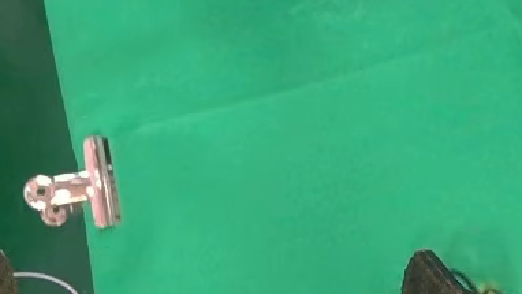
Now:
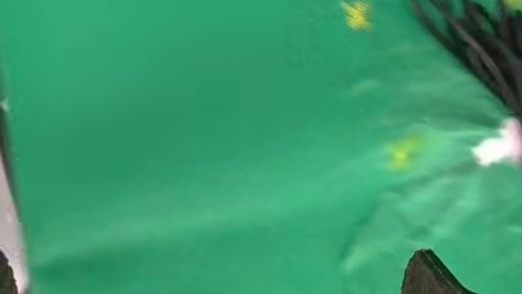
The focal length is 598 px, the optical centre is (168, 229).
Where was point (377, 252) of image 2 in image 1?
out of view
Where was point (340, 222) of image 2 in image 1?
out of view
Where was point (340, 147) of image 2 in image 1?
out of view
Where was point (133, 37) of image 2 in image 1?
out of view
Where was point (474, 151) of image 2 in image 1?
out of view
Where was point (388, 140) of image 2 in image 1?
out of view
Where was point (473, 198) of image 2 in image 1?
out of view
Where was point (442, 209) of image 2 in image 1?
out of view
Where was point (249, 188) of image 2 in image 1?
out of view
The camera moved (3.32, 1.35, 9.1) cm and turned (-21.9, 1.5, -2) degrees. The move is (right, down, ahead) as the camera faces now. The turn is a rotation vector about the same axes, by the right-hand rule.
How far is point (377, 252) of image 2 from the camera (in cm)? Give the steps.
Same point in image 1: out of view, so can't triangulate
Depth: about 27.4 cm
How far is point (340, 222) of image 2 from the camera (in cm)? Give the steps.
Same point in image 1: out of view, so can't triangulate
Depth: about 27.7 cm
